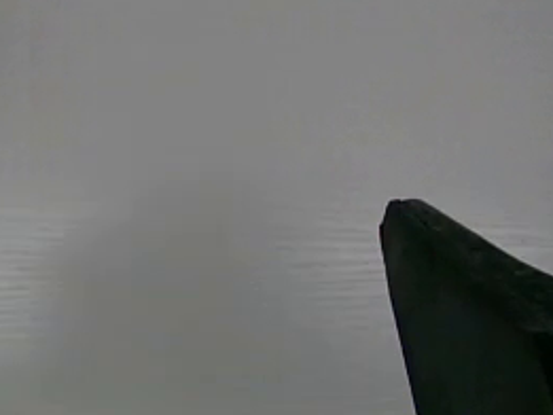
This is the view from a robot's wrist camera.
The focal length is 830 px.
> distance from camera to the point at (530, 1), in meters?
approximately 0.420 meters
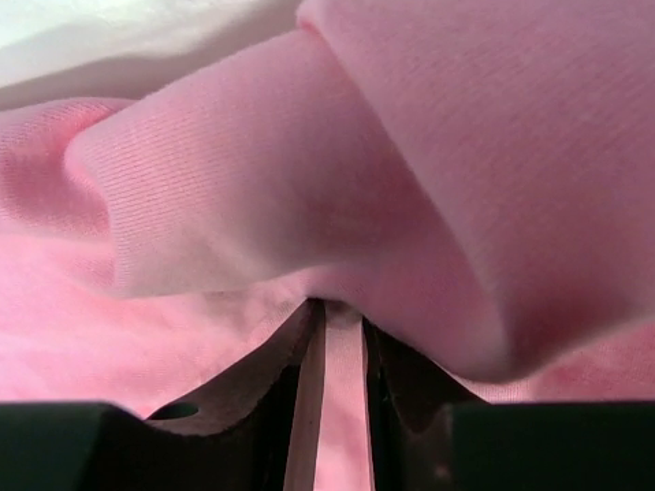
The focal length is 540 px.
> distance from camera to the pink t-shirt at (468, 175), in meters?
approximately 0.094 meters
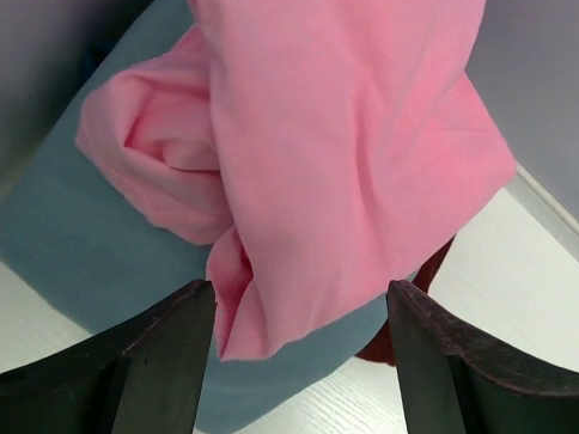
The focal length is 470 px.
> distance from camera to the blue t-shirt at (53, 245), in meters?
approximately 0.255 meters
